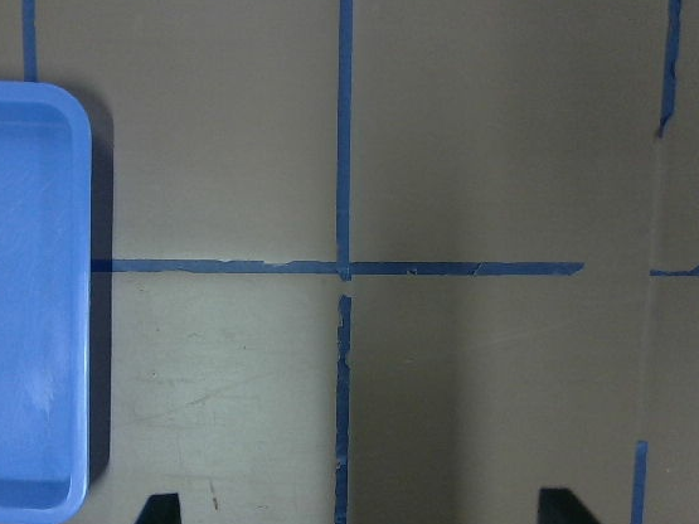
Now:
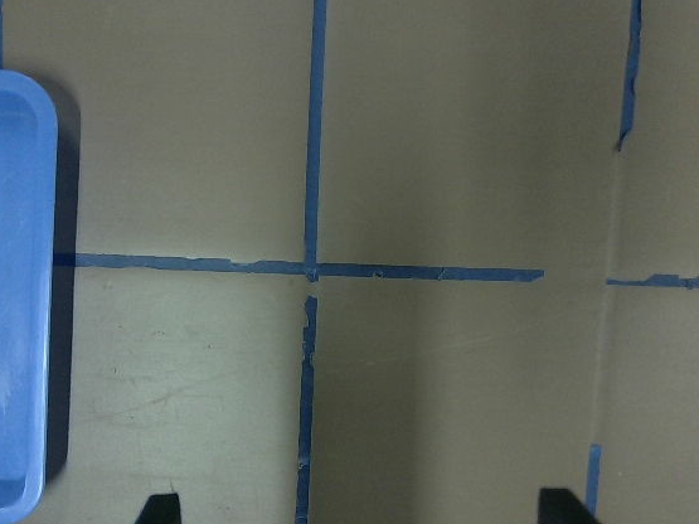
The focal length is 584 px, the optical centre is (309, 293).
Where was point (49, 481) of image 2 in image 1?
[93, 482]
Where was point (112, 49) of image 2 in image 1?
[142, 57]
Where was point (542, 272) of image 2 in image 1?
[582, 265]
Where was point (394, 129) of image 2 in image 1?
[425, 124]
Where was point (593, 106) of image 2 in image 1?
[632, 92]
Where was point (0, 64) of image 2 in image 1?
[35, 77]
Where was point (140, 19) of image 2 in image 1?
[168, 25]
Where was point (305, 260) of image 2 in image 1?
[338, 259]
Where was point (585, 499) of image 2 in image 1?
[630, 497]
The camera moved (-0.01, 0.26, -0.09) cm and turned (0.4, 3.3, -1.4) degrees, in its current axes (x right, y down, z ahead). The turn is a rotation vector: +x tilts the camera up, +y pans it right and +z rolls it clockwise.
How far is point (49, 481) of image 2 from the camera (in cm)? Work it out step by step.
In image 1: (93, 482)
Lens distortion: small
Corrected for the turn = (93, 482) rotated by (-0.4, -3.3, 1.4) degrees = (49, 485)
Parallax in y = 485 - 481 = 4 px, too small to triangulate
Estimated depth: about 46.5 cm
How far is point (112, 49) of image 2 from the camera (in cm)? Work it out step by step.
In image 1: (142, 57)
Lens distortion: small
Corrected for the turn = (142, 57) rotated by (-0.4, -3.3, 1.4) degrees = (111, 53)
Parallax in y = 53 - 49 = 4 px, too small to triangulate
Estimated depth: about 43.4 cm
